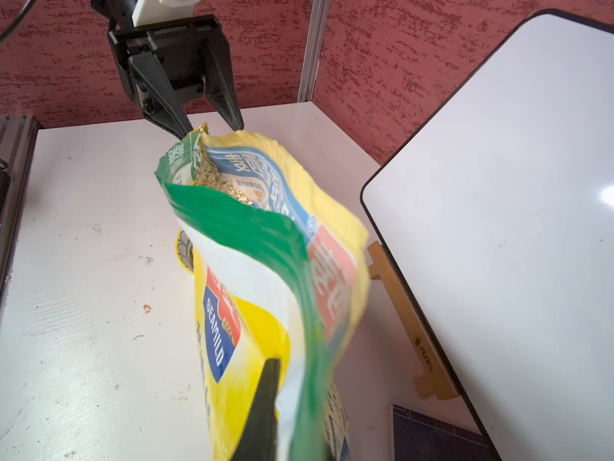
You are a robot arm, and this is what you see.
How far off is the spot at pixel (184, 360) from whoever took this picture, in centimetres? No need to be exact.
30

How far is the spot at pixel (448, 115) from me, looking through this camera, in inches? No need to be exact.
15

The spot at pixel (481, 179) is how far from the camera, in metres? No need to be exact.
0.33

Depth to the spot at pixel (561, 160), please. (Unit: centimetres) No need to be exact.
28

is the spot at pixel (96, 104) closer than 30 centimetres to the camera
no

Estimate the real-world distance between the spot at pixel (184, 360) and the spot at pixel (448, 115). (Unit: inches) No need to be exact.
18

